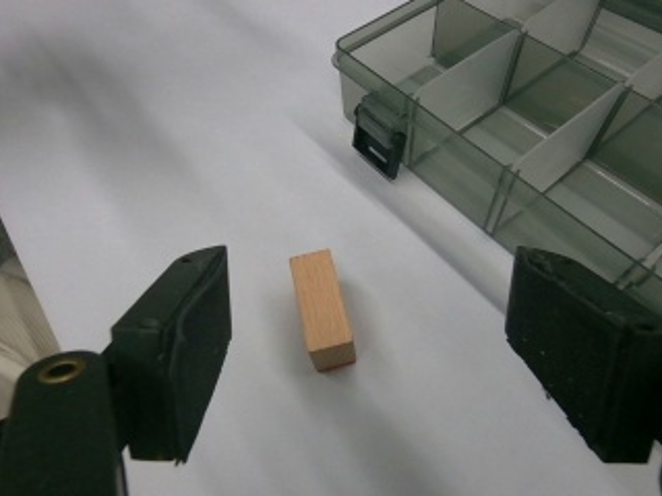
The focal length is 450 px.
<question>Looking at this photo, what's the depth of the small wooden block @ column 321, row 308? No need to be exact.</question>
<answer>15cm</answer>
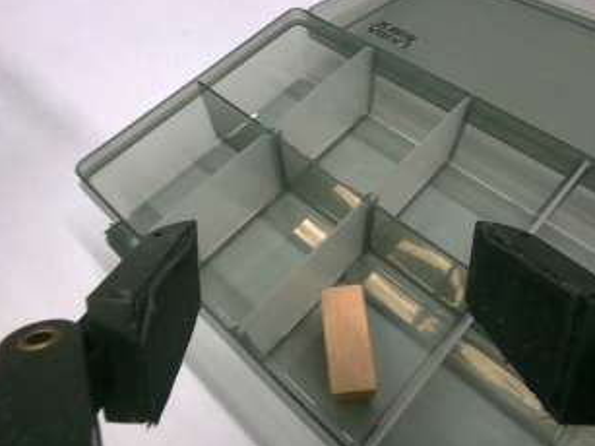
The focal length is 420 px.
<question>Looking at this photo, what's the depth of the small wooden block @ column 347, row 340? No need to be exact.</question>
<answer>14cm</answer>
